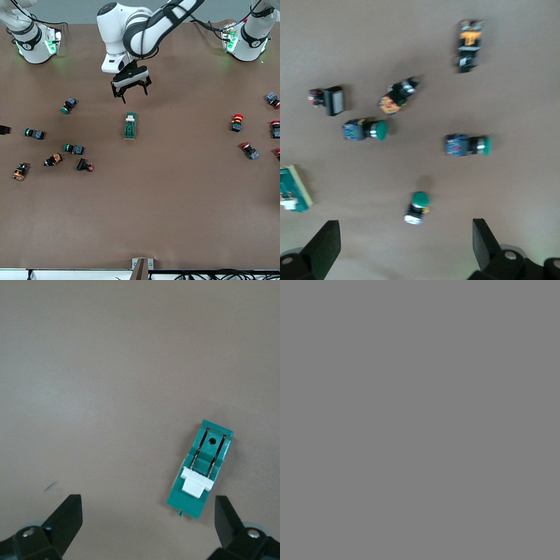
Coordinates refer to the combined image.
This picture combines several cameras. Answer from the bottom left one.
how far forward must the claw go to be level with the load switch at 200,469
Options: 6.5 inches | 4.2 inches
4.2 inches
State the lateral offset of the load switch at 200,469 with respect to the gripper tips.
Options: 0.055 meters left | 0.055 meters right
0.055 meters right
